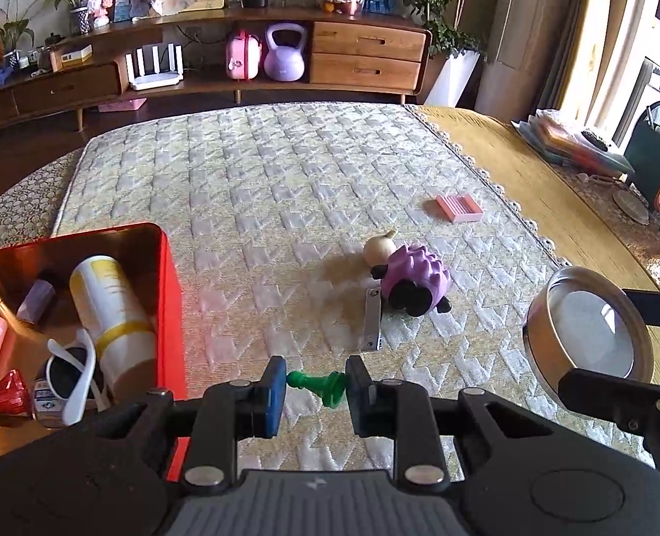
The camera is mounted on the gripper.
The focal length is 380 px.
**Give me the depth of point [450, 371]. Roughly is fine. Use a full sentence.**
Relative to the camera, point [450, 371] sits at a depth of 0.26 m.

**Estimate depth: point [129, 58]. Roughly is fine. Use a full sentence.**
The camera is separated from point [129, 58] by 1.31 m.

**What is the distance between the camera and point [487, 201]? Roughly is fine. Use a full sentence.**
Relative to the camera, point [487, 201] sits at a depth of 0.43 m.

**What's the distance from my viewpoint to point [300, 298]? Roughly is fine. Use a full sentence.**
Point [300, 298] appears at a camera distance of 0.29 m.

